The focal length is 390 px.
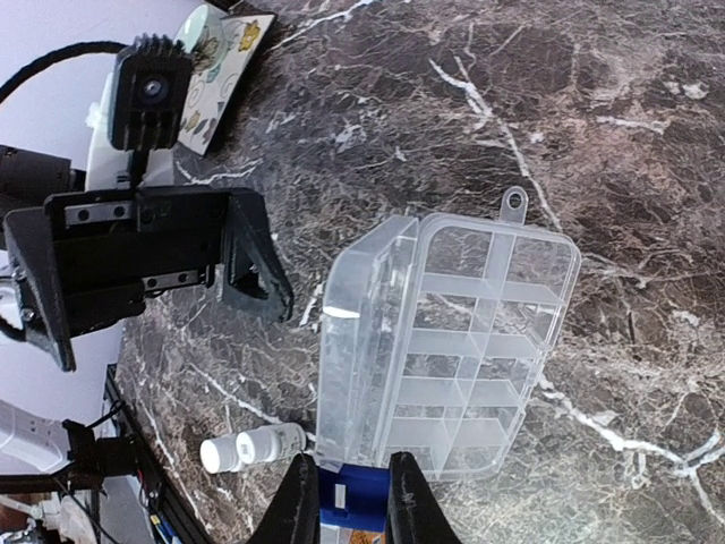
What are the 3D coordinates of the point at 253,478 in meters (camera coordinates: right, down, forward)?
(-0.095, 0.198, 0.330)

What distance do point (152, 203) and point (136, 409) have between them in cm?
49.5

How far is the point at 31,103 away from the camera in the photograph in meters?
0.423

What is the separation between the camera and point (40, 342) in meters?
0.139

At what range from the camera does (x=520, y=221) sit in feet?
0.703

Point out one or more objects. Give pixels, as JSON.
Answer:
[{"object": "lid", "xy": [363, 339]}]

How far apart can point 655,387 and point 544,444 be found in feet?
0.228

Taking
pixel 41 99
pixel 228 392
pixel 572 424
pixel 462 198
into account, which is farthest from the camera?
pixel 41 99

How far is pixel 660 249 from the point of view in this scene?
0.523ft

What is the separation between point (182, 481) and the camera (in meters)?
0.414

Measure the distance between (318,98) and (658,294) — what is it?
0.321 m

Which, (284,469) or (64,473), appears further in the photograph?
(64,473)

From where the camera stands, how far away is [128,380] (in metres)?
0.559

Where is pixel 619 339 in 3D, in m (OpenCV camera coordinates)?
(0.140, 0.035, 0.169)

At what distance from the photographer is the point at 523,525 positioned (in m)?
0.179

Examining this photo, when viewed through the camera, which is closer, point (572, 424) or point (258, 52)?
point (572, 424)

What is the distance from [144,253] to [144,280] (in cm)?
1.6

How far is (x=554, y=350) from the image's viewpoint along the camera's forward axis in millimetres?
191
